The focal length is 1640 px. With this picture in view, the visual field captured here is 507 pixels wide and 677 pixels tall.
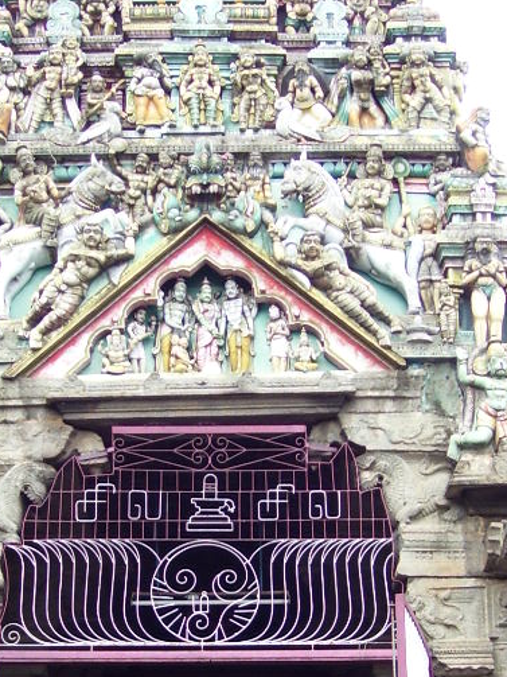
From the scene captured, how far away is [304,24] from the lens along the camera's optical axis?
13107 mm

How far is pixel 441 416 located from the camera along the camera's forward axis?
33.8 ft

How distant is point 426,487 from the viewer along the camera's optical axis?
10.1 metres

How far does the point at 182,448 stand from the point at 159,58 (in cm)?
333

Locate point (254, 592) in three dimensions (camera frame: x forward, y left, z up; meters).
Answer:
(9.79, -0.01, -1.52)

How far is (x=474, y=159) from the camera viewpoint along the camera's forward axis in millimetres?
11743

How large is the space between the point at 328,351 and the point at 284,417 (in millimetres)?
514

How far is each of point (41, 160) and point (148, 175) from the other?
0.81 m

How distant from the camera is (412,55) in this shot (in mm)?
12359

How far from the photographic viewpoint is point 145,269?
10560 mm

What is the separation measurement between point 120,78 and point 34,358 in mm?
3054

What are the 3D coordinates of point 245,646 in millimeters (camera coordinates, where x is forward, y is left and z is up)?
(9581, 47, -1812)

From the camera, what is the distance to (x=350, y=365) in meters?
10.4

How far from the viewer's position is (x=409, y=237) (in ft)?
36.6

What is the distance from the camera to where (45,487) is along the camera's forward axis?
10.2m

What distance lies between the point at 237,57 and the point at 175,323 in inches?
111

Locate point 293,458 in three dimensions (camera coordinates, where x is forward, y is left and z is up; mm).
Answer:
(10573, -260, -770)

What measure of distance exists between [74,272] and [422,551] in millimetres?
2864

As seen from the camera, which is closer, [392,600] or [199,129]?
[392,600]
